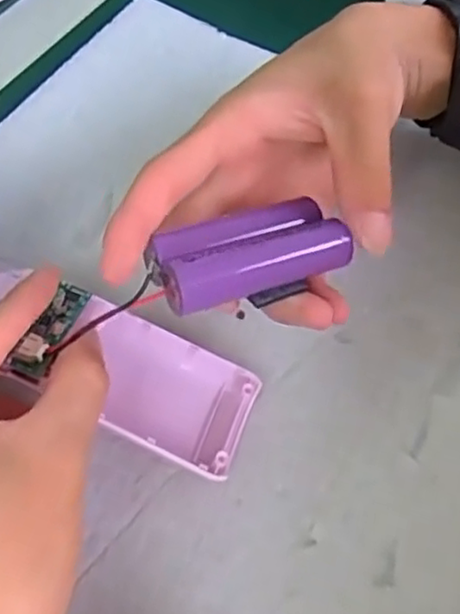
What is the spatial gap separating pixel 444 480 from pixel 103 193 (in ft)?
0.613

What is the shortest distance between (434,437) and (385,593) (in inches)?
2.27

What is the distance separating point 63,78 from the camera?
0.345 meters

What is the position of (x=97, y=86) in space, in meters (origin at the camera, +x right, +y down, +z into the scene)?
(-0.070, -0.116, 0.344)

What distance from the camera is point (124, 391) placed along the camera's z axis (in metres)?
0.273

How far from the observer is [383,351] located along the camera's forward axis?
0.961 feet

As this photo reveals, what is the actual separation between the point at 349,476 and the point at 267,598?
50 mm

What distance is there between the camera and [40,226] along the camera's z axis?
302 millimetres

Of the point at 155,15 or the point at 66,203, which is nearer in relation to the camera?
the point at 66,203

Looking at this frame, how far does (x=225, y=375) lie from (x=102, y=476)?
0.057 m

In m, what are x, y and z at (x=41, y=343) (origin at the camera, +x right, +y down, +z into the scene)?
(-0.066, 0.011, 0.250)

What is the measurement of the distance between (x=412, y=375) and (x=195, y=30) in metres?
0.216

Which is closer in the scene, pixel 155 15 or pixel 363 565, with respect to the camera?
pixel 363 565

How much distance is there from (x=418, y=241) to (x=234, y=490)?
0.453 ft

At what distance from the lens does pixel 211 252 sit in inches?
8.77

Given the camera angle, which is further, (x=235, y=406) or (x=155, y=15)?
(x=155, y=15)

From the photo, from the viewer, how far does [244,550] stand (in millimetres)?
260

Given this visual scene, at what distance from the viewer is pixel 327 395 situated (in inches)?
11.21

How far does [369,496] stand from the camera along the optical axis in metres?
0.270

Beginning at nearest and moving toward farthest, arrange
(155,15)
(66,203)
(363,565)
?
1. (363,565)
2. (66,203)
3. (155,15)

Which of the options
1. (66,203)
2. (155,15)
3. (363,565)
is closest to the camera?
(363,565)

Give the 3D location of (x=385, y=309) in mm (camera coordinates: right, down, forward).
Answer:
(67, -1, 300)

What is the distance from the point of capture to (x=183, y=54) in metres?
0.354
